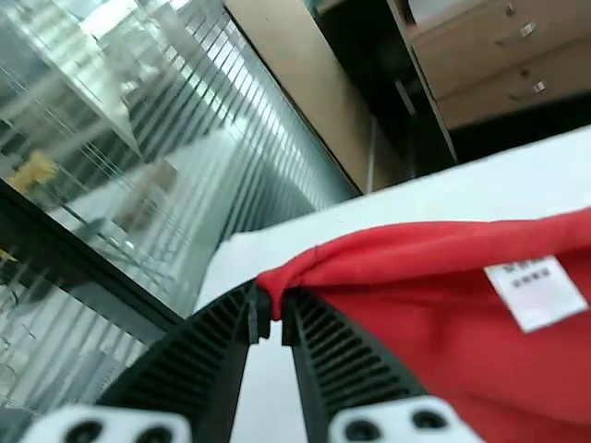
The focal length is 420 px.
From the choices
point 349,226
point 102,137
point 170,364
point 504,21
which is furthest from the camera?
point 504,21

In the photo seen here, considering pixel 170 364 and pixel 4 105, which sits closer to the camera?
pixel 170 364

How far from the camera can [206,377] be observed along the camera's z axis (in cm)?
8.9

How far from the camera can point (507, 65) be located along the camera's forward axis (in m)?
1.273

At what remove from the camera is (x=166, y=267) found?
877mm

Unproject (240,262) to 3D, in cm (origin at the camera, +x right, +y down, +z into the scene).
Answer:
(-9.4, 7.0, 72.1)

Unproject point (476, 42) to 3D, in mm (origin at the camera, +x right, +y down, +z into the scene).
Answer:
(542, -538, 1256)

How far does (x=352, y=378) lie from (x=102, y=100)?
2.978 feet

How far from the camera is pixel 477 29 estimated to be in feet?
4.024

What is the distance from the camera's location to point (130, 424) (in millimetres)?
71

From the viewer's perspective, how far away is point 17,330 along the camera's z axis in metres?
0.614

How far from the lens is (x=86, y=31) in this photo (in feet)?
2.770

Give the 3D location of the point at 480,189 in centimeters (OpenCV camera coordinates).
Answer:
(23.5, -4.1, 53.1)

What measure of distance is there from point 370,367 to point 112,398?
2.04 inches

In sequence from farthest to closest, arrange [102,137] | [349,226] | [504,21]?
[504,21] → [102,137] → [349,226]

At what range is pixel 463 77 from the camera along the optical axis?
1347mm

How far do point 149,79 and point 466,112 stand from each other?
1041 mm

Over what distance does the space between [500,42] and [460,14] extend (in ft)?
0.482

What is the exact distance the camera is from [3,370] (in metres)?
0.586

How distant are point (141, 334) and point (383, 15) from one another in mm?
1431

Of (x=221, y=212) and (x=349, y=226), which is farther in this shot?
(x=221, y=212)

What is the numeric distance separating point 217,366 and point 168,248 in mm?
838

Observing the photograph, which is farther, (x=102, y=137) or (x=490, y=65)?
(x=490, y=65)
